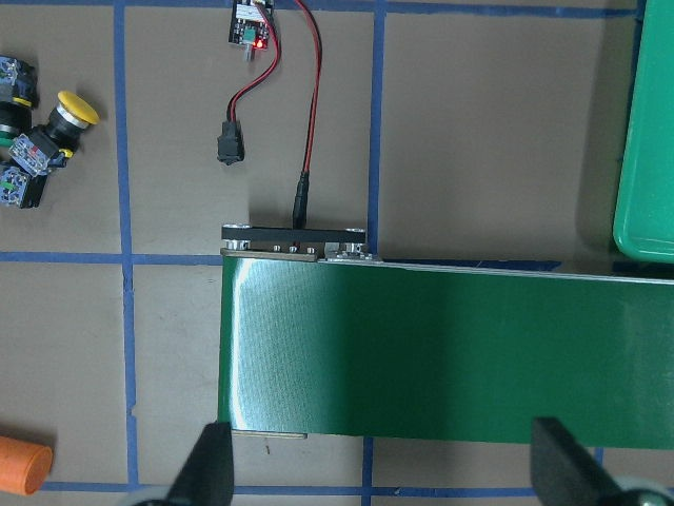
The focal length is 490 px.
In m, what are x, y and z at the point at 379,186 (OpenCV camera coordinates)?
(0.038, -0.066, 0.468)

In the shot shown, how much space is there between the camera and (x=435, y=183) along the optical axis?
1.536ft

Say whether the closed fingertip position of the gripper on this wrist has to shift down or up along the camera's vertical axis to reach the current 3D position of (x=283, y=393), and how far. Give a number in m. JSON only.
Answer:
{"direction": "down", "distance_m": 0.060}

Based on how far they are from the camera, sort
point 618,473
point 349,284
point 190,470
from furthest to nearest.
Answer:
point 618,473 → point 349,284 → point 190,470

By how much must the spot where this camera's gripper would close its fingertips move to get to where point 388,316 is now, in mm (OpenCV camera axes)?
(28, -6, 247)

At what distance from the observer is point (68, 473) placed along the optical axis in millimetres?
499

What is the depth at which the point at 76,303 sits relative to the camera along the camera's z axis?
478 mm

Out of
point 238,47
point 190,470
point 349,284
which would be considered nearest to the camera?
point 190,470

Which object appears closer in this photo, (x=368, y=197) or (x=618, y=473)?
(x=368, y=197)

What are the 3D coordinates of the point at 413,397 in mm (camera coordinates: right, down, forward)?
(62, 121, 414)

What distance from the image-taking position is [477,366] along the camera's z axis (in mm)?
412

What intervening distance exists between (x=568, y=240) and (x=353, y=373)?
249 millimetres

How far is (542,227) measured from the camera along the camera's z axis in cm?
47.5

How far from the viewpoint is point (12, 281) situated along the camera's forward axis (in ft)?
1.558

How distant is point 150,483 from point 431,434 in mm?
297

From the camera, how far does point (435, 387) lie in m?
0.413

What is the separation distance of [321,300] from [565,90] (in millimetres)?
303

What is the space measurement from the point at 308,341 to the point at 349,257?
0.079 m

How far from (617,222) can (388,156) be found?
0.222 metres

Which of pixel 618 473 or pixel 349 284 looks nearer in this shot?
pixel 349 284

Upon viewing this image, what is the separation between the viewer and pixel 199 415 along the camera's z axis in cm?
49.3

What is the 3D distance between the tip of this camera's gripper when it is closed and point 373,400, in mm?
263

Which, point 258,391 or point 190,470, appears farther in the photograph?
point 258,391

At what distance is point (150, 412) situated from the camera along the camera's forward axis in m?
0.492

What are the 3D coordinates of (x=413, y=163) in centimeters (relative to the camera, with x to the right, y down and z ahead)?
(7.0, -8.7, 46.6)

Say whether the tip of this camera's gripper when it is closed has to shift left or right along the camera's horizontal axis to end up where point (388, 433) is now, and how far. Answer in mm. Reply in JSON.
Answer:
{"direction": "right", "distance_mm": 29}

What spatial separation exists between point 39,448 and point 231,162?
1.101 ft
